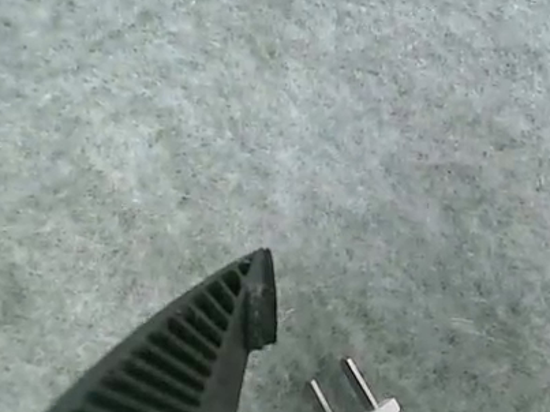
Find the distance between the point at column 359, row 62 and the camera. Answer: Looks like 213 mm.
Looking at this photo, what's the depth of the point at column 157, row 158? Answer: 187 mm from the camera.
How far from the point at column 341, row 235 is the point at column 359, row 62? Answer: 64 mm
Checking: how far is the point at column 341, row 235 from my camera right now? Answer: Estimated at 193 mm.
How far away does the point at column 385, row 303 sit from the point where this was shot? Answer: Maybe 189 mm.
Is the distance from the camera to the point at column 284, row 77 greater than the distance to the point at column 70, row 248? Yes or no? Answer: yes
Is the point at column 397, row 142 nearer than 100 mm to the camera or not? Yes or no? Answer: no
